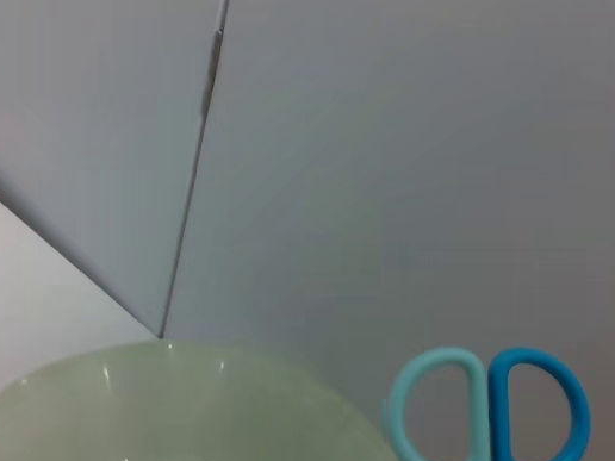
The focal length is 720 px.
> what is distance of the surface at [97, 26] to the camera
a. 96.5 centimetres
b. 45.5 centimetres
b.
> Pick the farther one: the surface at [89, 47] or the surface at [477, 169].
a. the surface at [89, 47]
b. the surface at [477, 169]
a.
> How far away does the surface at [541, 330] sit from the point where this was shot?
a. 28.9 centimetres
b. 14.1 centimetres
a.
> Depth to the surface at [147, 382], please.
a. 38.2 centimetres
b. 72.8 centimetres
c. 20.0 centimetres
a.
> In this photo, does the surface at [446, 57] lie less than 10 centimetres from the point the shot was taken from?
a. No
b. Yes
a.
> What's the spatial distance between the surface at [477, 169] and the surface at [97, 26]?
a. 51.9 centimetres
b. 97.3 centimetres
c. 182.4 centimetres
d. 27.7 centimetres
d.
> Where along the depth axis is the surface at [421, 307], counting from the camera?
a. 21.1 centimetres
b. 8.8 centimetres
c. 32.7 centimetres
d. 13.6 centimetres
c.
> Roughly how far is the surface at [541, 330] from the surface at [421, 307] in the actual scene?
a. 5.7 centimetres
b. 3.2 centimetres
a.
